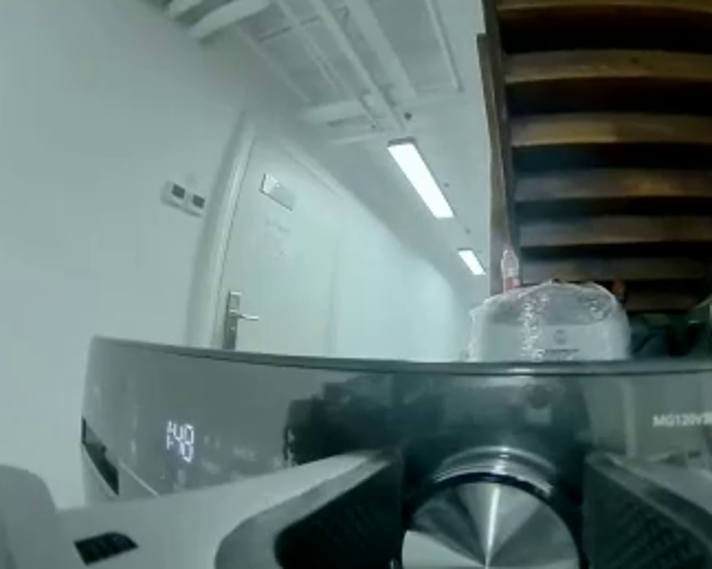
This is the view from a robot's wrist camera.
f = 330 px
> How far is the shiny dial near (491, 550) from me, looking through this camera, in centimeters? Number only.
7.2
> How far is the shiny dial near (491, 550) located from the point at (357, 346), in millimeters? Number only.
2684
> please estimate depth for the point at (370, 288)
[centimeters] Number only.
297.3
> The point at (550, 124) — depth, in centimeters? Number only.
117.6
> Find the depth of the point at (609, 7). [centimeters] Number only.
74.5
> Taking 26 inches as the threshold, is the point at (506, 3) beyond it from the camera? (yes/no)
yes
